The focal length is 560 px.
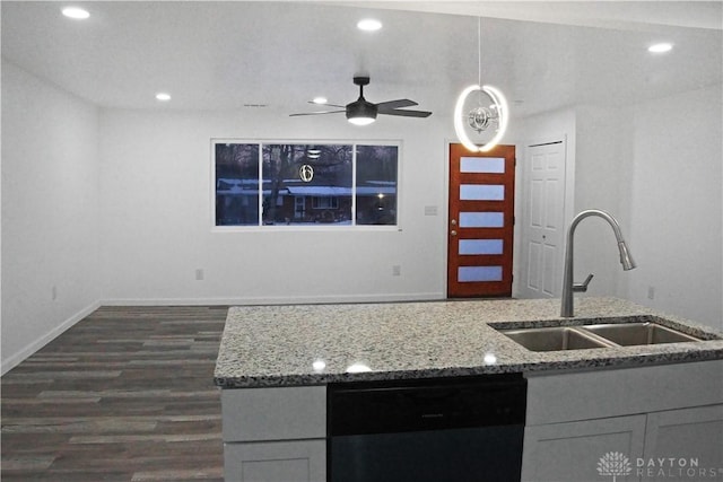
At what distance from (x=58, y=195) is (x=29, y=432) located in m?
2.62

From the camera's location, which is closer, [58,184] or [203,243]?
[58,184]

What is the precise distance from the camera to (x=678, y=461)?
190 cm

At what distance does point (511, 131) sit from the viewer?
694cm

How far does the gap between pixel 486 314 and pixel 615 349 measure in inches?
23.1

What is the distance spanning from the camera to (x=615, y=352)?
1837 millimetres

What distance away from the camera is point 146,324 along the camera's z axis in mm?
5645

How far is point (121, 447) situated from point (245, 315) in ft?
4.28

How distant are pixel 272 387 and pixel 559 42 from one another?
9.47 feet

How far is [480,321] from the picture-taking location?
7.40ft

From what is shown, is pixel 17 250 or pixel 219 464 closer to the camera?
pixel 219 464

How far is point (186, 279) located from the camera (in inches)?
258

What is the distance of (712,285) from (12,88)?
5.82 m

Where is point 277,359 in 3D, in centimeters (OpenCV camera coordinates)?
(-26, 37, 173)

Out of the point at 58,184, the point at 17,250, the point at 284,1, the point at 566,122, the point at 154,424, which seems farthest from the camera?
the point at 566,122

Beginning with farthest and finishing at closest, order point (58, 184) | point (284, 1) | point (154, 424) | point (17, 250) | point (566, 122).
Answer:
point (566, 122)
point (58, 184)
point (17, 250)
point (154, 424)
point (284, 1)

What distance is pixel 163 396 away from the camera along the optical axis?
372 centimetres

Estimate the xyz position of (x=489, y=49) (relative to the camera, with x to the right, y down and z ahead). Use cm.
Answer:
(82, -123, 362)

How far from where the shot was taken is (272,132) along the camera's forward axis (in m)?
6.57

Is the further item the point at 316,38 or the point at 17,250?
the point at 17,250

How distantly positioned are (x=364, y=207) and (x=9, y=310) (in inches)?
156

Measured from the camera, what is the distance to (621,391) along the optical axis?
182cm

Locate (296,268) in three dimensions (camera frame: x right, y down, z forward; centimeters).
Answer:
(-78, 32, 674)
